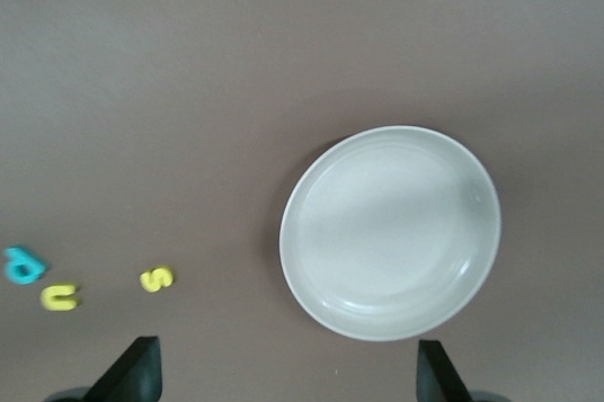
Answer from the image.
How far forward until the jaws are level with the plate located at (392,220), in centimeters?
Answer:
23.6 centimetres.
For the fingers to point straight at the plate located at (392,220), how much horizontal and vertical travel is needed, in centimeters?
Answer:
Right 7.8 centimetres, then up 0.6 centimetres.
